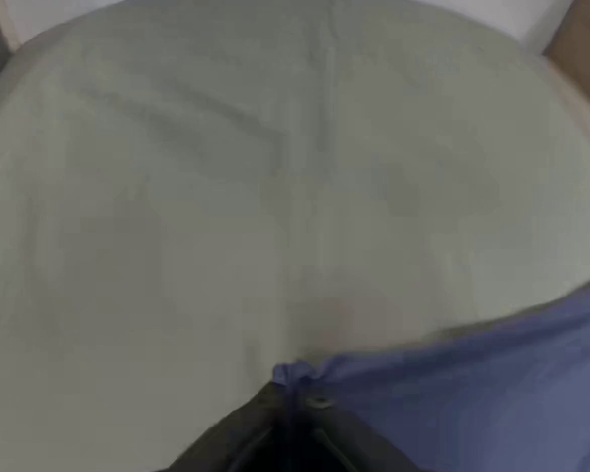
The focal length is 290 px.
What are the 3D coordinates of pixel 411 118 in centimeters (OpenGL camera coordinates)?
(9.0, 9.4, -20.4)

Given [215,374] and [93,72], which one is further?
[93,72]

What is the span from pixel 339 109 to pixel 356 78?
0.179 ft

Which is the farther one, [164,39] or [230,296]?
[164,39]

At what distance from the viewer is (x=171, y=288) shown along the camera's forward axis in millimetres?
129

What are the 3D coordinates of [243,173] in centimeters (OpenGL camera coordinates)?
(-3.0, 3.7, -16.4)

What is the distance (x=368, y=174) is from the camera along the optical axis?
17.0 centimetres

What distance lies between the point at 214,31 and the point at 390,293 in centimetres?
32.2

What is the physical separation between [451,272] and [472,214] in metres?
0.050

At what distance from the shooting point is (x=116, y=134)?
17.8 centimetres

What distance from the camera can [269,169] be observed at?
0.545 ft

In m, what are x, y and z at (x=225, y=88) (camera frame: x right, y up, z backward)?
(-0.053, 0.117, -0.205)

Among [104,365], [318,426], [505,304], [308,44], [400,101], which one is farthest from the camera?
[308,44]

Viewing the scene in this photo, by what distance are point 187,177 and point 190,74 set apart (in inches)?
4.85

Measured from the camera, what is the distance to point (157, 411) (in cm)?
10.1

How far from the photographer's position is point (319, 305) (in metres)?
0.130

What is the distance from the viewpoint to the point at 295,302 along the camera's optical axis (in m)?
0.130

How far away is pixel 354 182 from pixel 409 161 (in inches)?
1.85

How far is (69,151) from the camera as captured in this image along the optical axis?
17.0 centimetres

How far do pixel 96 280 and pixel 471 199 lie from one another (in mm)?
234

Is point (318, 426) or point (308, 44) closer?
point (318, 426)

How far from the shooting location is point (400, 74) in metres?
0.238

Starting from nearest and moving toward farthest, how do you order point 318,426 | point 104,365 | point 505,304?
point 318,426
point 104,365
point 505,304
